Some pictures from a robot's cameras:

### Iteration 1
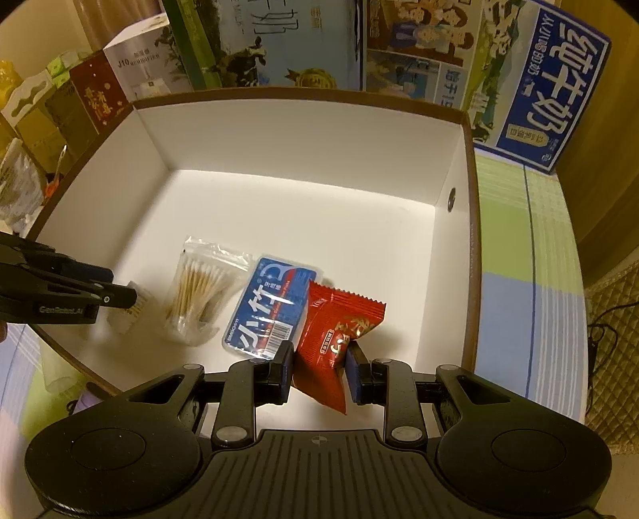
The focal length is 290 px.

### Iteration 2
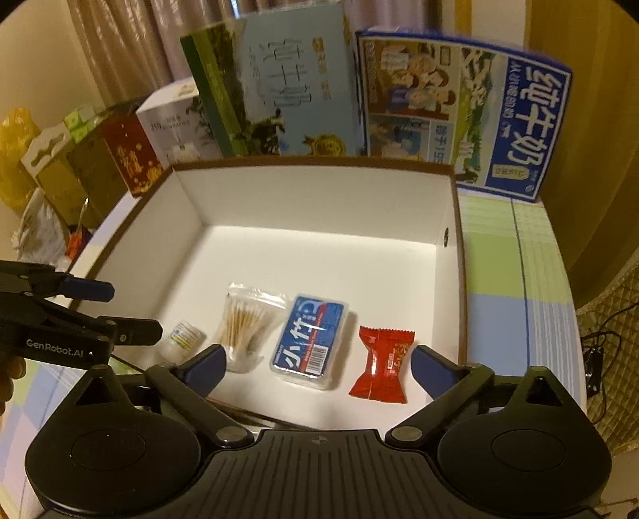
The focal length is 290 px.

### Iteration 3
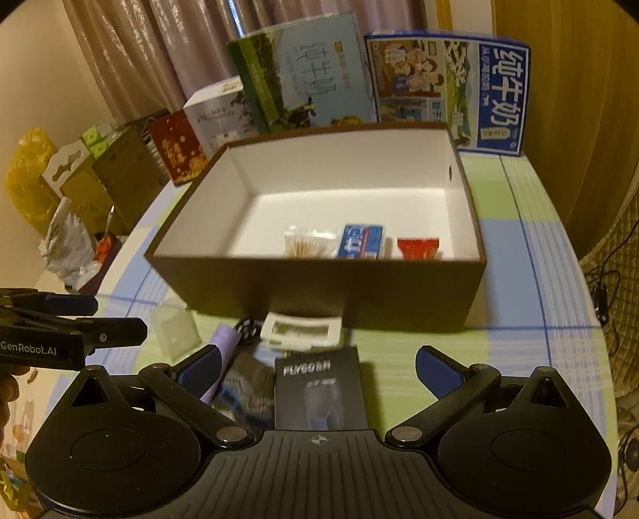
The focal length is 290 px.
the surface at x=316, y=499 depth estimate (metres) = 0.040
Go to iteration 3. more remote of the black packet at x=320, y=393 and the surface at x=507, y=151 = surface at x=507, y=151
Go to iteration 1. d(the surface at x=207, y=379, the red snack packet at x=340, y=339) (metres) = 0.066
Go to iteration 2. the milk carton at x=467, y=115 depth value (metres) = 0.312
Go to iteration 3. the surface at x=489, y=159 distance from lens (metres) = 0.455
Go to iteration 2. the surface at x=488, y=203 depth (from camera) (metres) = 0.381
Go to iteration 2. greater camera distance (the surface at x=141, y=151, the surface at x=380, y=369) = surface at x=141, y=151
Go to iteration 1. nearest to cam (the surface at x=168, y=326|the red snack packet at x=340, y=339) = red snack packet at x=340, y=339
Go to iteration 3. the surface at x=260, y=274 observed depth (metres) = 0.267
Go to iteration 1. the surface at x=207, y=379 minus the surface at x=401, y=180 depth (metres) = -0.179
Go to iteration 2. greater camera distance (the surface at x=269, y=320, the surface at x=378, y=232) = surface at x=378, y=232
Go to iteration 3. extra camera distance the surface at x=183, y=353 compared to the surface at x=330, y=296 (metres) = 0.072
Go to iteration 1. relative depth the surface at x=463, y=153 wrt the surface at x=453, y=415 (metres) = 0.120
